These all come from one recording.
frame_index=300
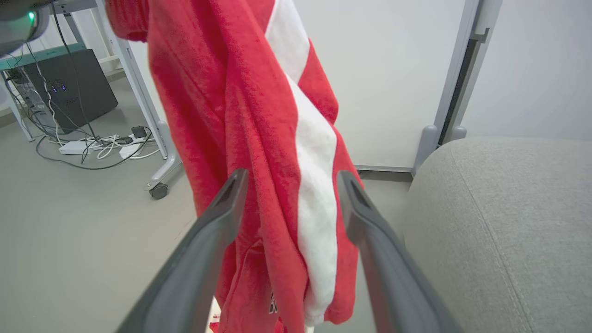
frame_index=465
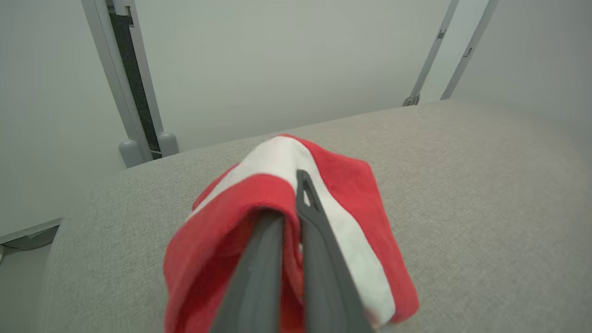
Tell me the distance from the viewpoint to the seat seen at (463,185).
Roughly 12 in
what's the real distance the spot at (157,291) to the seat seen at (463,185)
Roughly 14 in
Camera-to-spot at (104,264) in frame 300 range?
Roughly 25 in
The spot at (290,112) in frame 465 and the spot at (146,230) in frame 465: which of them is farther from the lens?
The spot at (290,112) in frame 465
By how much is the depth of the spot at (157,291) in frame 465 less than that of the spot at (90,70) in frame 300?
58 in
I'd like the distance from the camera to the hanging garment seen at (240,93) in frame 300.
Roughly 4 in
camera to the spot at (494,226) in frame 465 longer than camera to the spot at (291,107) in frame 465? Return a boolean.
False
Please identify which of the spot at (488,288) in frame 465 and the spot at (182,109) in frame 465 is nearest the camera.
The spot at (488,288) in frame 465
